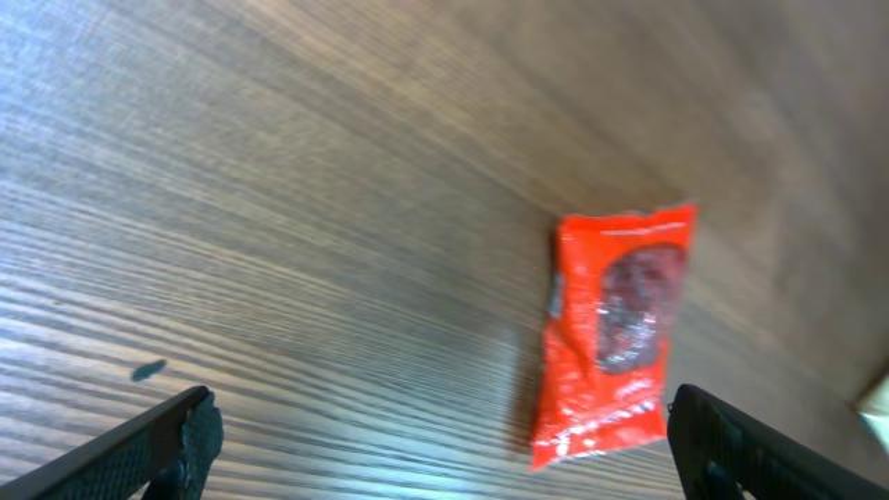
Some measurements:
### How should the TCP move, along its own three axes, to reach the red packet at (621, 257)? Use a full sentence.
Go 105 mm right, 49 mm down and 169 mm forward.

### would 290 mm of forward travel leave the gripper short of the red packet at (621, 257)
no

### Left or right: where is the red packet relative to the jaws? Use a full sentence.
The red packet is positioned to the gripper's right.

